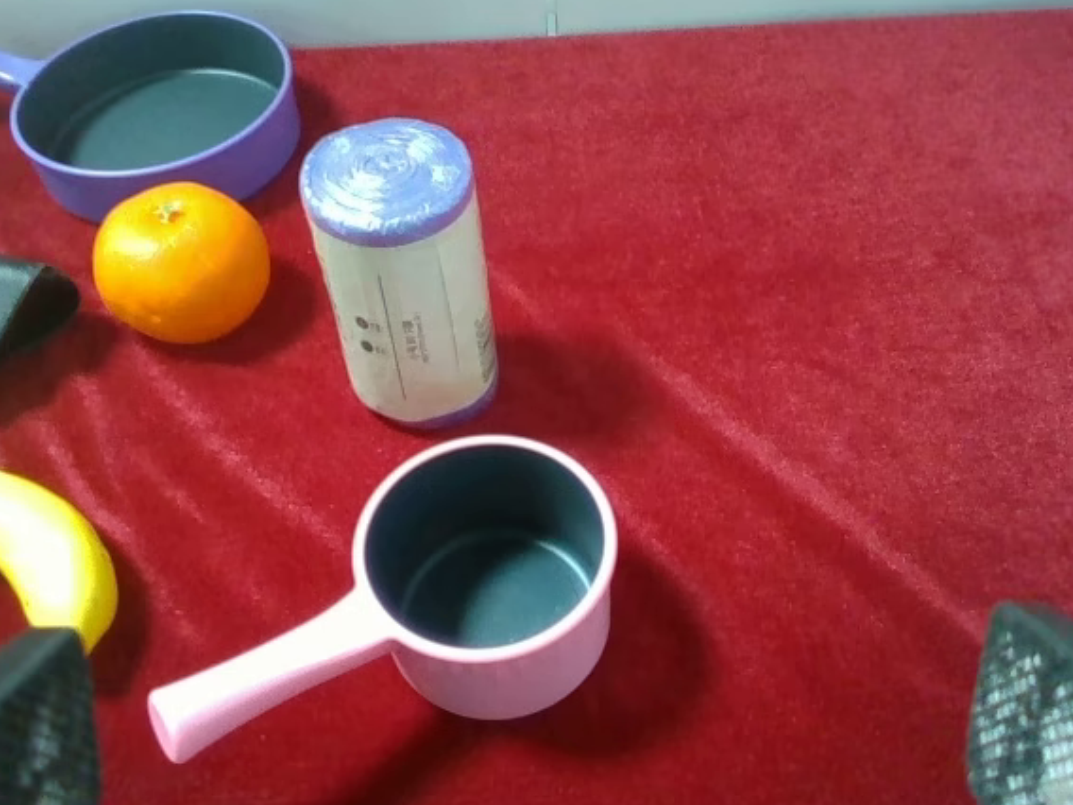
Give an estimate of the overall length of the canister. It measures roughly 12.1 cm.
Tell me the distance from the viewpoint to the saucepan. It's 42.3 cm away.
Does a 4 cm opening suffice to grasp the canister across its width? nope
So how far away from us is the canister in this picture? Looks like 40.3 cm.
